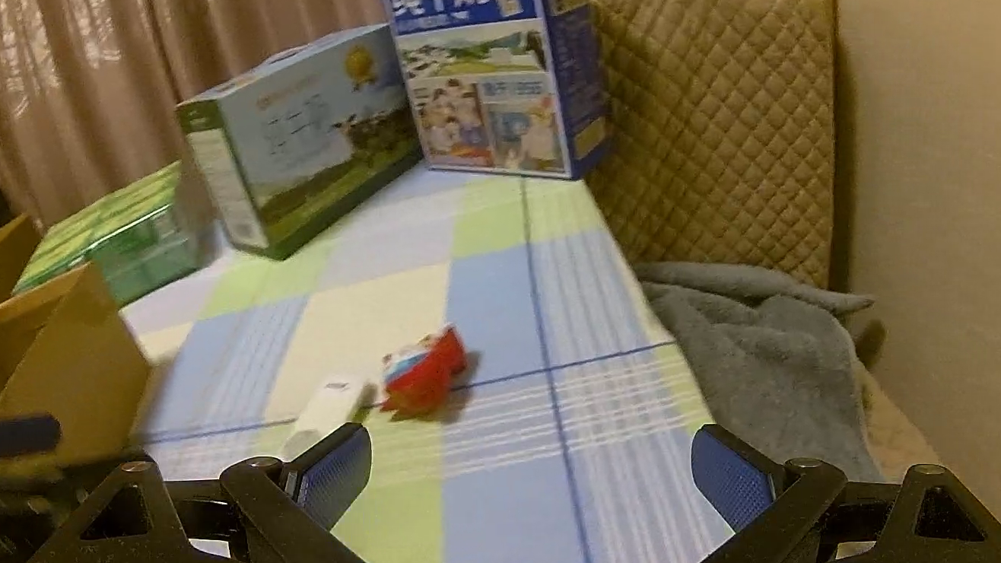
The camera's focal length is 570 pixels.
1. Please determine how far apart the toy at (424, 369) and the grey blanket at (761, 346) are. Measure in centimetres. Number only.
47.6
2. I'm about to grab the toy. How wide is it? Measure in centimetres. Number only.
4.2
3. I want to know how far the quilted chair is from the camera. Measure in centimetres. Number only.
70.8
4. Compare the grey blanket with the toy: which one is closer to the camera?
toy
